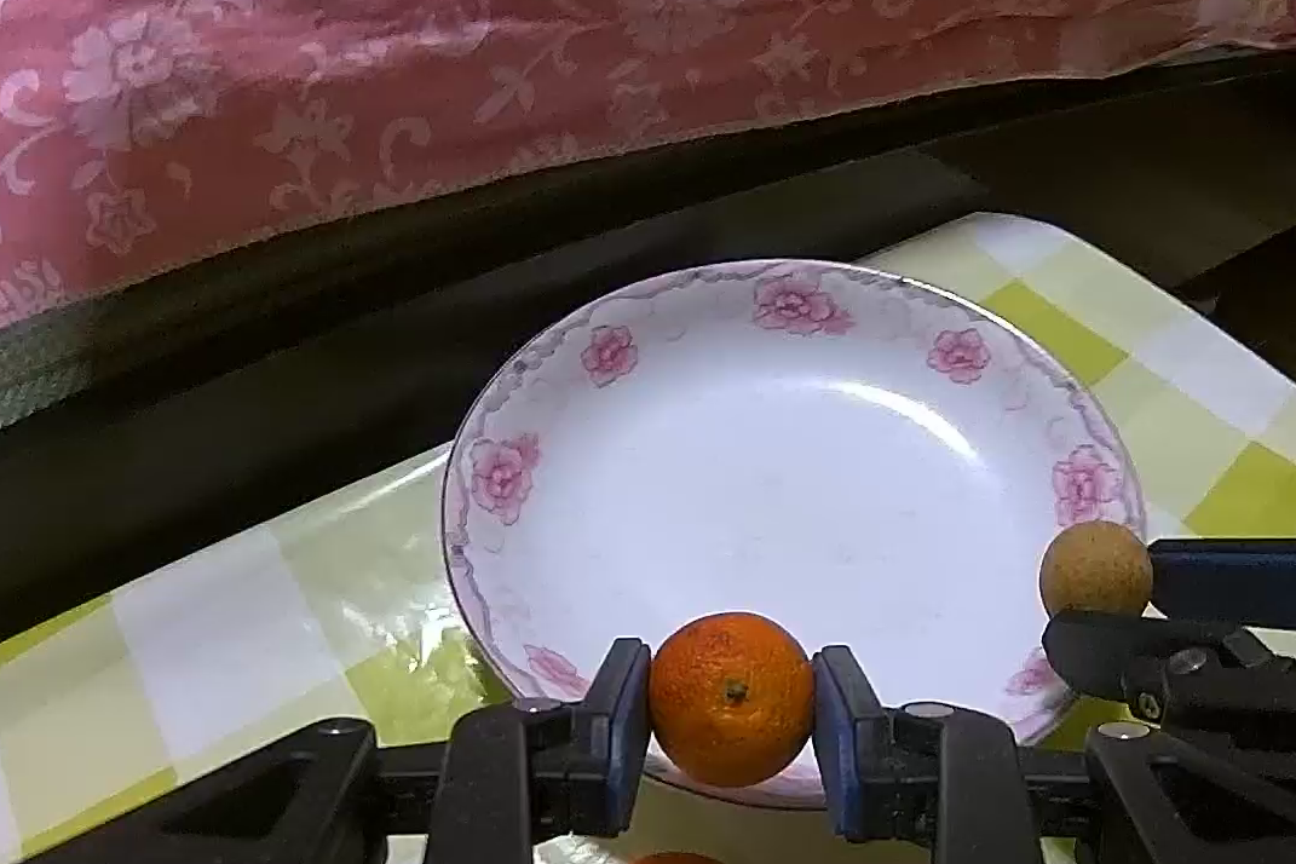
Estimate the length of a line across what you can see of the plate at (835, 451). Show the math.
Real size ≈ 18.2 cm
Edge pixels: (451, 459), (1144, 521)
Apparent size = √((1144 - 451)² + (521 - 459)²) = 696 px
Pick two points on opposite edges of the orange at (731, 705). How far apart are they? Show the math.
Real size ≈ 2.8 cm
Edge pixels: (731, 614), (731, 787)
Apparent size = 787 - 614 = 173 px
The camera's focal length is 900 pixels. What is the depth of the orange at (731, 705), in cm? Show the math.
Depth = focal length × real size / apparent size = 900 × 2.8 / 173 = 14.6 cm
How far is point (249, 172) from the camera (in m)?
0.21
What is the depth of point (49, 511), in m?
0.21
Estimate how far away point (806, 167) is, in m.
0.30
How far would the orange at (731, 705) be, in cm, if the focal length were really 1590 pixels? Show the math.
Depth = focal length × real size / apparent size = 1590 × 2.8 / 173 = 25.7 cm
